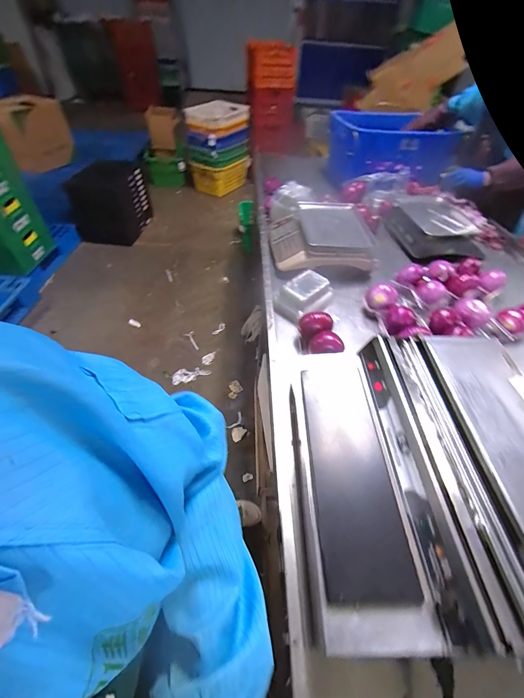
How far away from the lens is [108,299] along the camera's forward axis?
194.2 centimetres

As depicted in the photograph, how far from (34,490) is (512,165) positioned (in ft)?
4.991

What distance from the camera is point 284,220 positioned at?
114.3 cm

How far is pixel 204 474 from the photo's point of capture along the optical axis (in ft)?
0.966

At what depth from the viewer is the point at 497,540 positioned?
1.308 feet

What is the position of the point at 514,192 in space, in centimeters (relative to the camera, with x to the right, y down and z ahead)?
(105.3, -65.1, 123.8)

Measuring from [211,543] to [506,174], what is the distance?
4.768 feet

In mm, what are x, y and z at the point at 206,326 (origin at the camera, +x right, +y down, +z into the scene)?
(-361, -146, 1936)

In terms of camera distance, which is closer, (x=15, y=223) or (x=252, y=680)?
(x=252, y=680)

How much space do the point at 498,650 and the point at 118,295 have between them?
2.193m

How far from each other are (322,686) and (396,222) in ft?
4.404

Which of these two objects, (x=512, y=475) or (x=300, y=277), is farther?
(x=300, y=277)

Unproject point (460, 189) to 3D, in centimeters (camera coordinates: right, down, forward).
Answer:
(87.0, -69.8, 130.1)

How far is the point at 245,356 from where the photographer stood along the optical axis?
171.0 cm

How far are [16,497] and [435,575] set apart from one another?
51.5 cm

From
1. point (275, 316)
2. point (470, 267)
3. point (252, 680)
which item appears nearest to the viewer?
point (252, 680)

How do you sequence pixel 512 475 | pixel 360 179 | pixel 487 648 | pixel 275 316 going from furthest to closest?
pixel 360 179 → pixel 275 316 → pixel 512 475 → pixel 487 648

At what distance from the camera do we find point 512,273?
1.253m

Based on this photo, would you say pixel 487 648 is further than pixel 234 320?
No

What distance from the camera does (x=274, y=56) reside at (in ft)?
6.129

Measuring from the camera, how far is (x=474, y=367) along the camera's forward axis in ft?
1.913

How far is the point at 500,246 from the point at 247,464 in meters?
1.443

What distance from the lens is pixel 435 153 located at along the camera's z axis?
4.294ft
